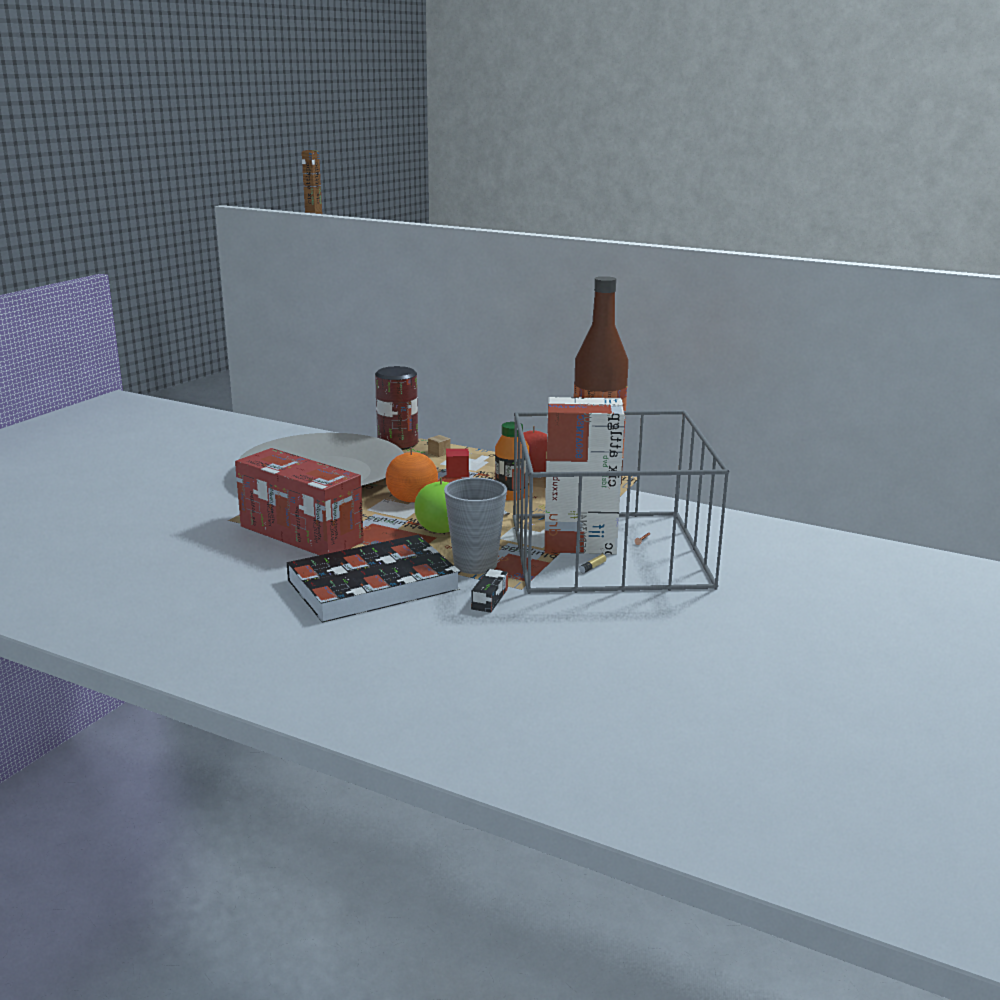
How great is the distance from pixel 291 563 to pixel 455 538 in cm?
19.7

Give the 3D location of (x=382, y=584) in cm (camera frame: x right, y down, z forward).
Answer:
(-13.4, 9.7, 124.5)

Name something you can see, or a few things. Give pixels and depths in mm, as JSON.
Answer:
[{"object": "cup", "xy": [475, 522], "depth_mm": 1292}, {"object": "battery", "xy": [592, 563], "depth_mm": 1337}]

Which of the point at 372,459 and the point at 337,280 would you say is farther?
the point at 337,280

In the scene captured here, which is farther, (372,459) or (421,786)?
(372,459)

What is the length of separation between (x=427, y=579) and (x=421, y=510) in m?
0.169

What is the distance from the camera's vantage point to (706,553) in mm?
1337

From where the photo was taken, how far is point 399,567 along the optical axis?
1.286 m

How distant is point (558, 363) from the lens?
1943 mm

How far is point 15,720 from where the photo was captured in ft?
6.420

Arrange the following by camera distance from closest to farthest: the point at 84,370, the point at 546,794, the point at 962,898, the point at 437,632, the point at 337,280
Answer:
1. the point at 962,898
2. the point at 546,794
3. the point at 437,632
4. the point at 84,370
5. the point at 337,280

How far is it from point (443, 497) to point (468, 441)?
69.5cm

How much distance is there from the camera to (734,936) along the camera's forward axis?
5.355ft

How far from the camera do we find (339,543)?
137.1cm

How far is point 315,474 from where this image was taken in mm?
1371

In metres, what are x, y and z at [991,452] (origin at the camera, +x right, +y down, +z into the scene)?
(0.744, -0.072, 1.648)

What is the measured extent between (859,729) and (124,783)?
1.406 m

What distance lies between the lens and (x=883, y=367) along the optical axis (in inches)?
66.15
